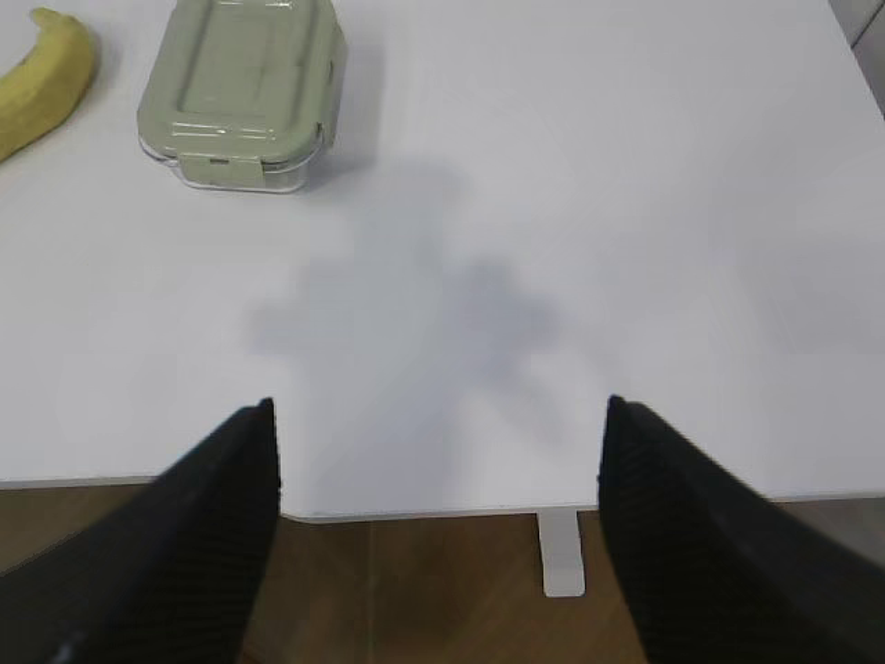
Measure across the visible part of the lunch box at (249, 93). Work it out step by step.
Physical span ≈ 10.8 cm
Edges: (144, 88), (338, 98)
Apparent span = √((338 − 144)² + (98 − 88)²) = 194 px
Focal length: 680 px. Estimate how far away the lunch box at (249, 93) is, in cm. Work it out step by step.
Distance from the camera = focal length × physical span ÷ apparent span = 680 × 10.8 ÷ 194 = 37.9 cm
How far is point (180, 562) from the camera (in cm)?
8.1
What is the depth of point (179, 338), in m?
0.38
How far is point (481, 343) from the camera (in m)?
0.38
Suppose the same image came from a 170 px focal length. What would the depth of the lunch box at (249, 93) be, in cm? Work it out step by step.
Distance from the camera = focal length × physical span ÷ apparent span = 170 × 10.8 ÷ 194 = 9.5 cm
